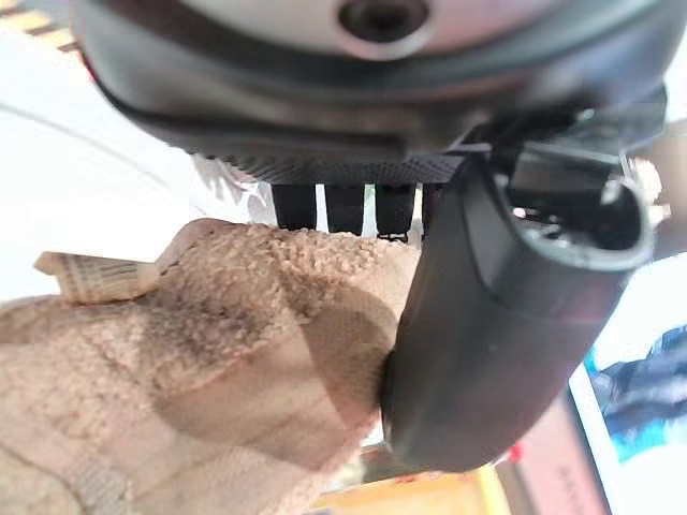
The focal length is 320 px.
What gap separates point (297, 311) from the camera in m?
0.078

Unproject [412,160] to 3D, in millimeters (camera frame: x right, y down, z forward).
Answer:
(11, -22, 65)

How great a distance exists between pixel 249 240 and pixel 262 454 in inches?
2.08

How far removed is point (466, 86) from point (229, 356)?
0.253 feet

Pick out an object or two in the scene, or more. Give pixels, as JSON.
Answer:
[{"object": "cloth", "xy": [192, 354]}]

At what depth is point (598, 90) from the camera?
4.6 cm

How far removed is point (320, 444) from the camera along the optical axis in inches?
3.14

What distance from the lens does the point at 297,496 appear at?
0.266ft

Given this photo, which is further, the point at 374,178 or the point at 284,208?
the point at 284,208

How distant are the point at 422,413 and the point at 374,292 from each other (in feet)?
0.099

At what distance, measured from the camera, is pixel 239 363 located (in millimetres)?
82

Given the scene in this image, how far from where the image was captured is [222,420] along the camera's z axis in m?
0.080

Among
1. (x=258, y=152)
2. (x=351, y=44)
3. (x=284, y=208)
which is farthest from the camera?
(x=284, y=208)

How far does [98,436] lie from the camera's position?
0.073 m

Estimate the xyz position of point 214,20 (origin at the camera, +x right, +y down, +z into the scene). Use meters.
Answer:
(-0.018, -0.031, 0.040)

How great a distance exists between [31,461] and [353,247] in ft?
0.271

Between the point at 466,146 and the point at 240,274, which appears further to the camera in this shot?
the point at 240,274

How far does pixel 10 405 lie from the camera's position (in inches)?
2.72
